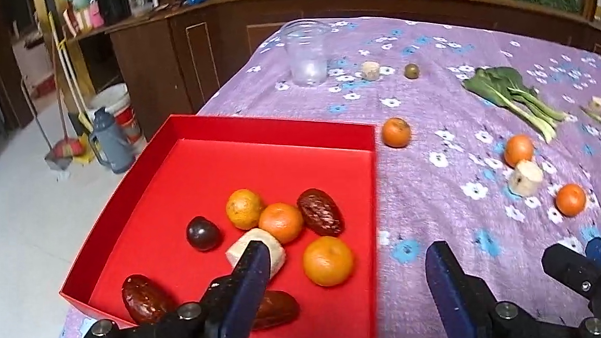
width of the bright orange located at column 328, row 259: 1.4 inches
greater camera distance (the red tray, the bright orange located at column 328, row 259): the red tray
